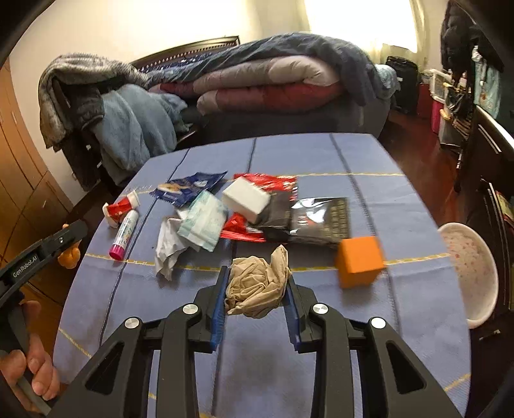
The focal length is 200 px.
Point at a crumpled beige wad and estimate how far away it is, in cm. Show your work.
Location: (257, 283)
Opposite edges: (229, 276), (287, 284)
Span in the image = sqrt((287 - 229)^2 + (284 - 276)^2) = 59 px
True span: about 3.2 cm
Distance from the camera = focal length * true span / span in the image = 200 * 3.2 / 59 = 10.8 cm
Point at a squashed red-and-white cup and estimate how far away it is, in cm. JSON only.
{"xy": [120, 209], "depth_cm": 27.6}
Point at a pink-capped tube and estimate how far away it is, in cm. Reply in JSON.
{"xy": [124, 235], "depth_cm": 25.5}
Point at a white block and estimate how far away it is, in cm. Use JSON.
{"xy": [247, 198], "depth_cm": 22.5}
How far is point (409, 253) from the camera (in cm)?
17.1
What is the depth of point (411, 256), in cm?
16.8
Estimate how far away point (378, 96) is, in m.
0.687
